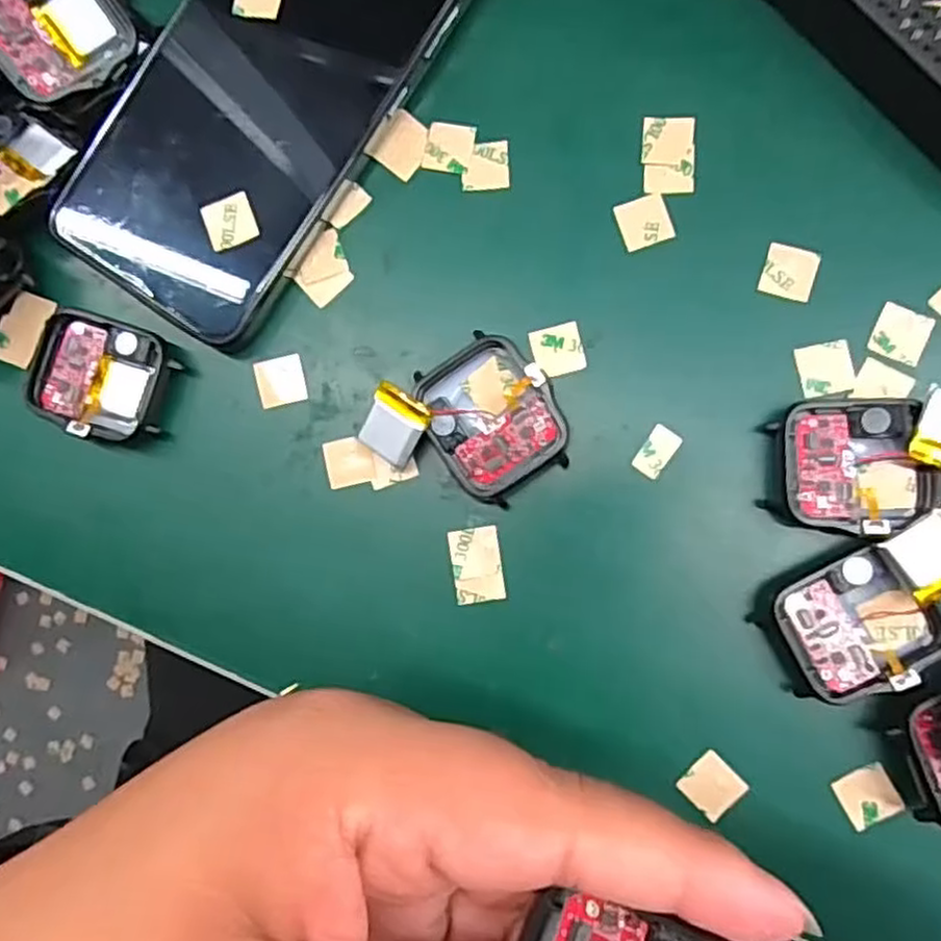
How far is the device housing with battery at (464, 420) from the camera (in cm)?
22.9
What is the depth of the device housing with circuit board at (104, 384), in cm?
24.3
